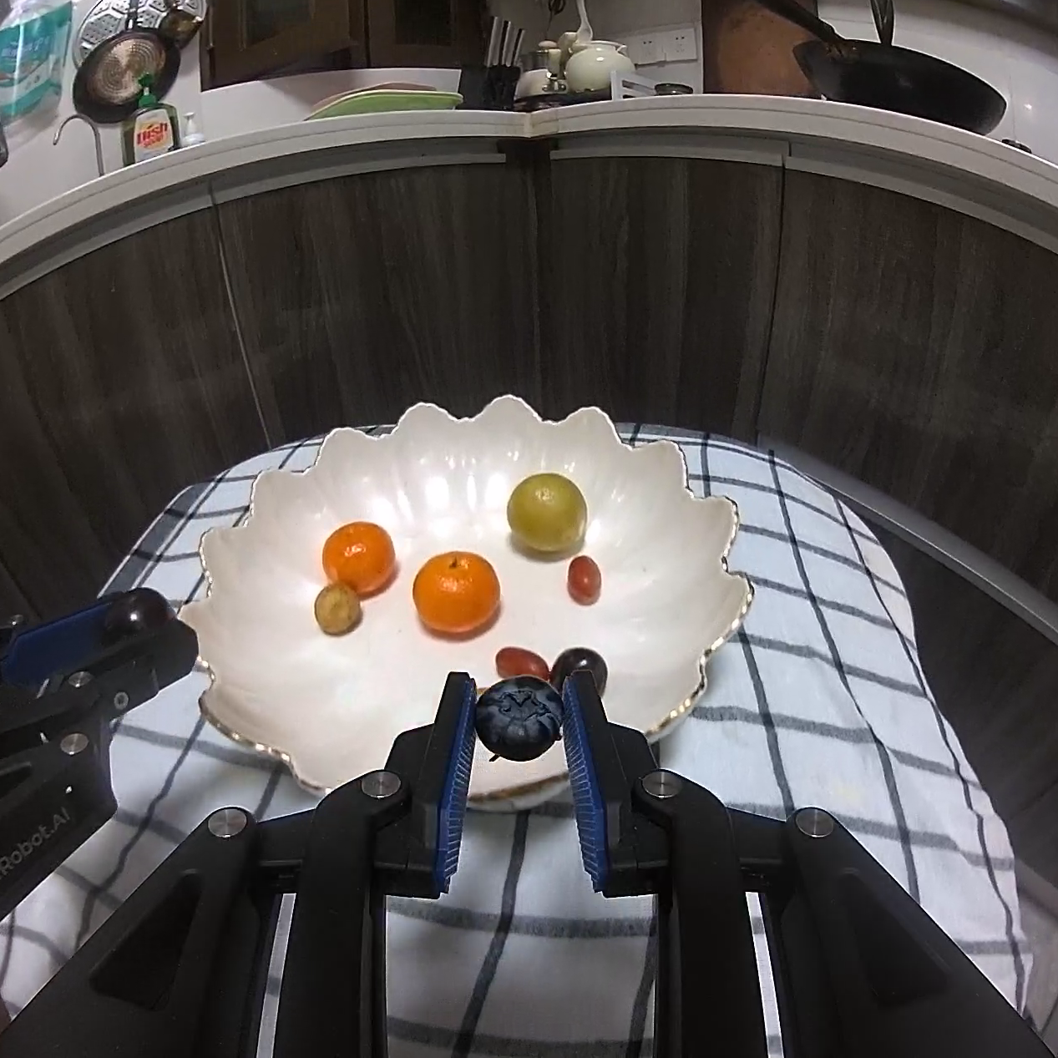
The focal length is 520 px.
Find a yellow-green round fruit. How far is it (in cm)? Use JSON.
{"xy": [547, 512], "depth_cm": 29.7}
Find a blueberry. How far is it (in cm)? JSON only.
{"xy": [520, 718], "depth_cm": 11.1}
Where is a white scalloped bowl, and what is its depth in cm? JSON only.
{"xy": [712, 549], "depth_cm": 24.7}
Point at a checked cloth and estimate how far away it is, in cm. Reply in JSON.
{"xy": [829, 658], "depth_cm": 24.4}
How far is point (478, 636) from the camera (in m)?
0.28
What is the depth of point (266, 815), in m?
0.20
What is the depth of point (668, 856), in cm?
6.1
